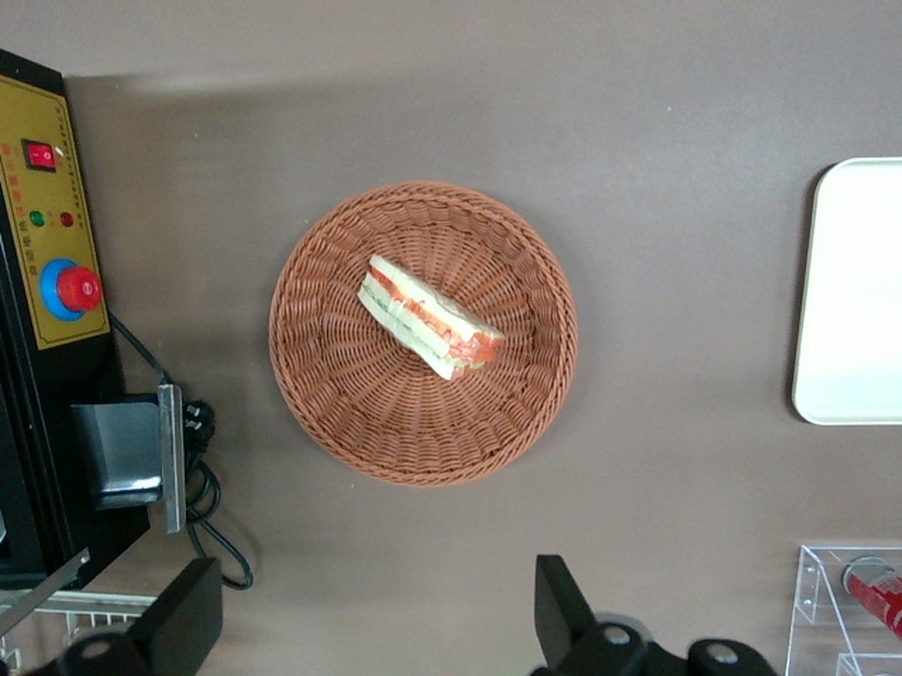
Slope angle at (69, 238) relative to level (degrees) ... 88 deg
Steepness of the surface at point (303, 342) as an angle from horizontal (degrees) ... 55 deg
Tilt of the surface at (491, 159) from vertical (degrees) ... 90 deg
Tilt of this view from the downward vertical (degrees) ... 11 deg
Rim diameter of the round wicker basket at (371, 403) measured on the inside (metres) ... 0.273 meters
